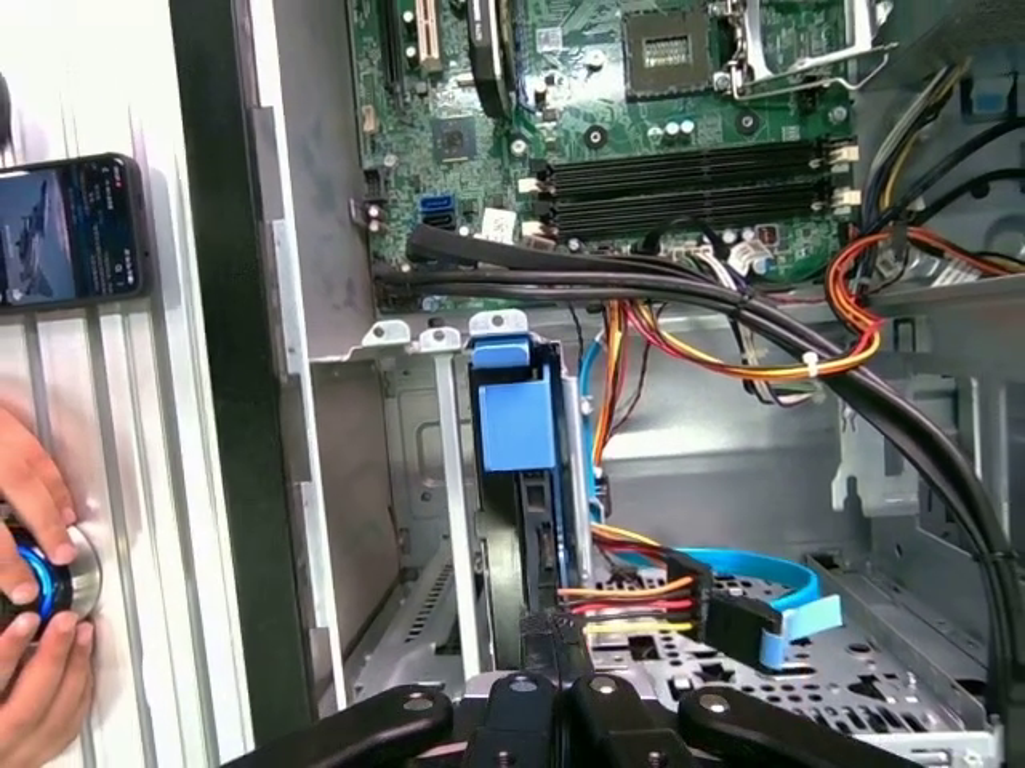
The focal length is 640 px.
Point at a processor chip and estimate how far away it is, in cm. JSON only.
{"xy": [667, 60], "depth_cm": 31.1}
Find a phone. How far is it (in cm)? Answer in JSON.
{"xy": [72, 223], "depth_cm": 34.8}
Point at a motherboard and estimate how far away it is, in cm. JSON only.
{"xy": [542, 124], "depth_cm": 31.9}
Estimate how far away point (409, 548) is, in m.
0.351
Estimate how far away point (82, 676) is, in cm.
36.1
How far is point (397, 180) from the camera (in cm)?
32.6
